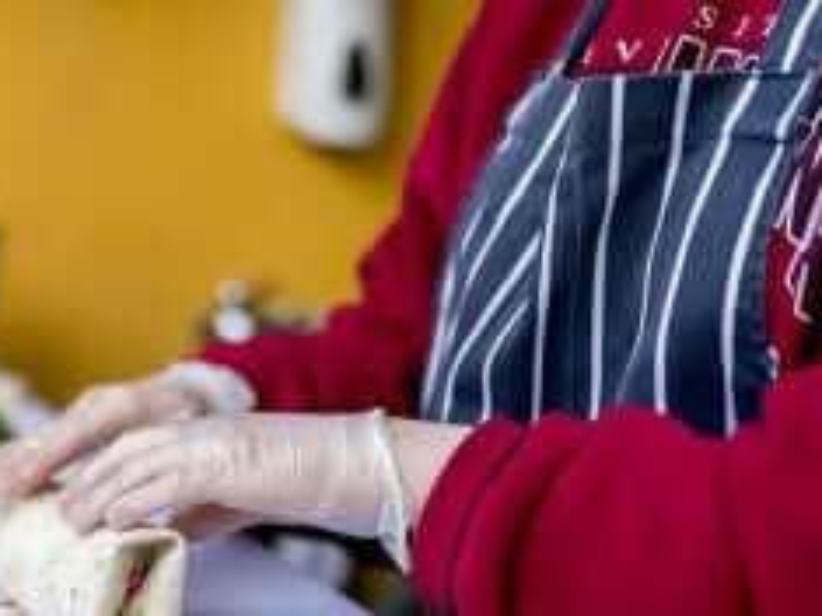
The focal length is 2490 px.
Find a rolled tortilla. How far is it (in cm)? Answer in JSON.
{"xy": [85, 579], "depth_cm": 118.2}
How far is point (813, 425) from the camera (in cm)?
106.6
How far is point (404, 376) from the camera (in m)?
1.481
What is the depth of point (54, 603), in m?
1.196
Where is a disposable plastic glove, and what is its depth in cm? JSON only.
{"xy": [267, 474], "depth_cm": 119.0}
